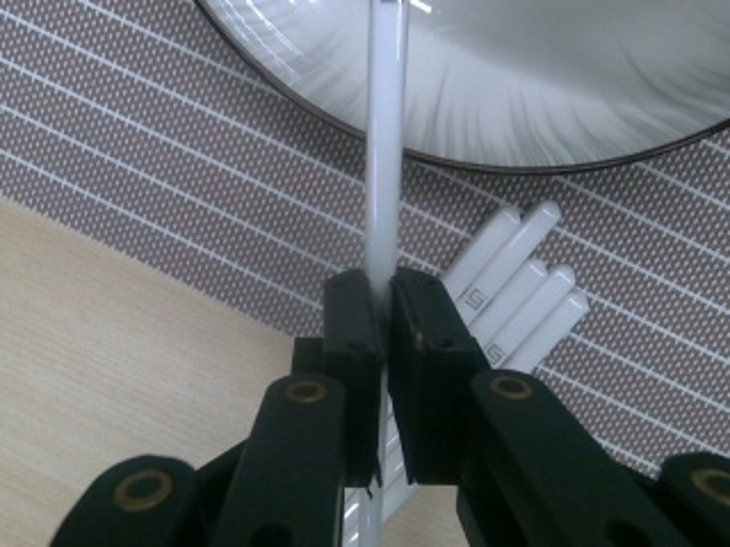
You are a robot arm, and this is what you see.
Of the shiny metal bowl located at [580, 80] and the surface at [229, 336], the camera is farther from the surface at [229, 336].
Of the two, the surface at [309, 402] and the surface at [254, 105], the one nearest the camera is the surface at [309, 402].
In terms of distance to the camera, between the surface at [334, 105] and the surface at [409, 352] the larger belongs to the surface at [334, 105].
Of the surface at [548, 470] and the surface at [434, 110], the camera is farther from the surface at [434, 110].
